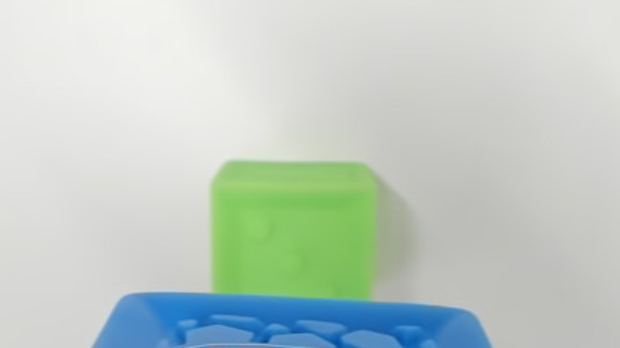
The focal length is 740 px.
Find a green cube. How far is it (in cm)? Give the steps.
Pixel: (292, 223)
Edge pixels: (214, 228), (374, 231)
Size in pixels = √((374 - 214)² + (231 - 228)²) = 160 px
Actual size ≈ 5.2 cm
Depth = focal length × actual size / size in pixels = 740 × 5.2 / 160 = 24.1 cm
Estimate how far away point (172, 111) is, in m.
0.279
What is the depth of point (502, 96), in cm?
27.8
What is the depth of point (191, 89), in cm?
27.7
